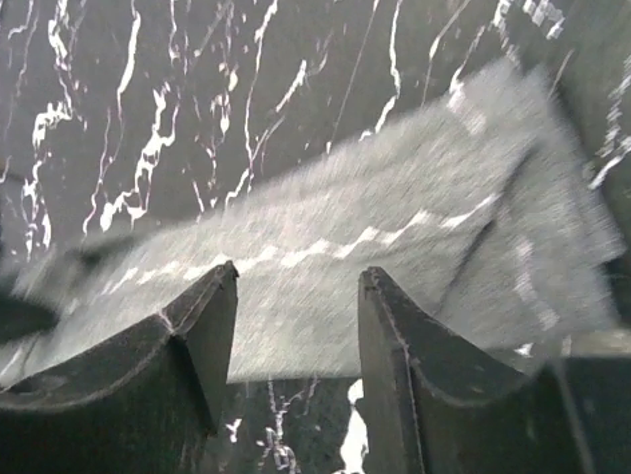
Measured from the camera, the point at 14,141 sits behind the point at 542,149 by 26.2 cm.
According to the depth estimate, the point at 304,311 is 26.9 cm from the camera.
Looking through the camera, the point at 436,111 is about 21.8 cm away.
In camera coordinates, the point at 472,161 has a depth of 21.0 cm.
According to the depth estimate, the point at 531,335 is 20.4 cm from the camera.
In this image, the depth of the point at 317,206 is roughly 25.9 cm.
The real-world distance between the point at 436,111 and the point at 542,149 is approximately 4.3 cm.
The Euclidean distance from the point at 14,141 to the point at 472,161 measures 38.8 cm.
